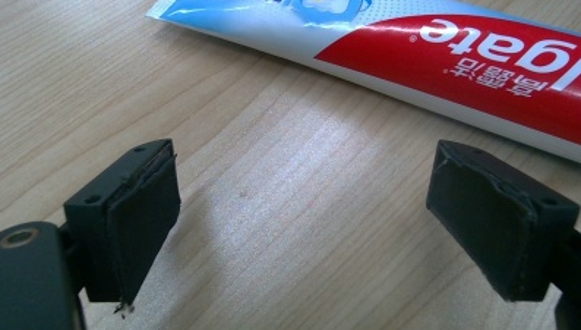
Is the surface at (x=414, y=11) further away from the camera than the surface at (x=454, y=211)? (yes/no)
yes
In this picture, how far from the camera is the surface at (x=559, y=185)? I need it in cm. Reply in plain English.
Somewhere near 11.9 cm.
Is the surface at (x=221, y=147) less than 25 cm out from the lens? (yes/no)
yes
What is the distance between the camera and the surface at (x=306, y=6)? I need it in cm. Reply in plain English.
Depth: 11.7 cm.
